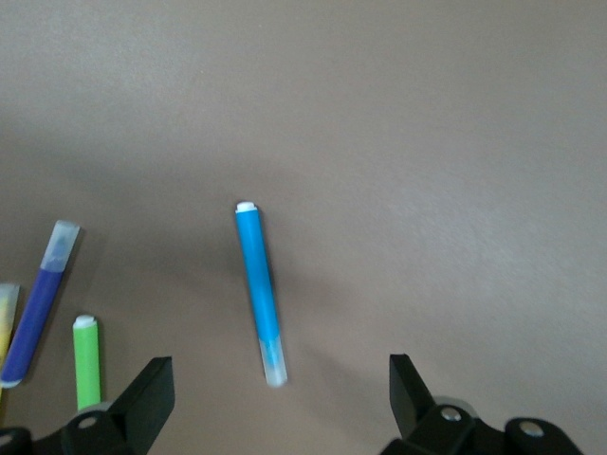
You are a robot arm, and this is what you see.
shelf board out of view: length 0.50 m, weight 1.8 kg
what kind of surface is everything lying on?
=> a plain, smooth greyish-brown surface
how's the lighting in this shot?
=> dim and soft, with faint shadows
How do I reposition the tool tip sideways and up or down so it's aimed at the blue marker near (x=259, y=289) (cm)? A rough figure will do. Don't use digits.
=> left by two centimetres, then up by one centimetre
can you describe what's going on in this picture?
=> a few capped markers in different colors are lying on a plain surface, mostly toward the left and middle. two black gripper fingers poke in from the bottom edge, and the right side of the surface is empty.
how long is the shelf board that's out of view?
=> the shelf board is 0.50 m long.
